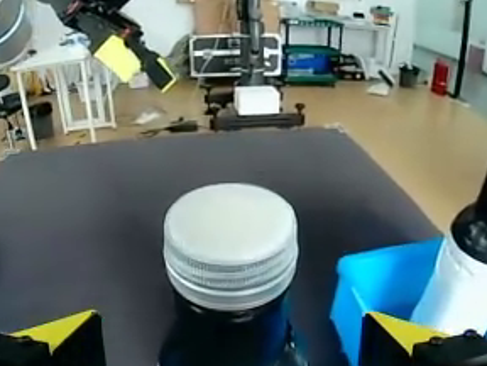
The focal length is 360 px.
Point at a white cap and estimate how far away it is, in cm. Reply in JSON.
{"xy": [230, 232], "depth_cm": 9.8}
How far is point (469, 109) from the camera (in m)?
3.326
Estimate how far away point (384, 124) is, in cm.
282.9
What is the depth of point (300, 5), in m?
3.878
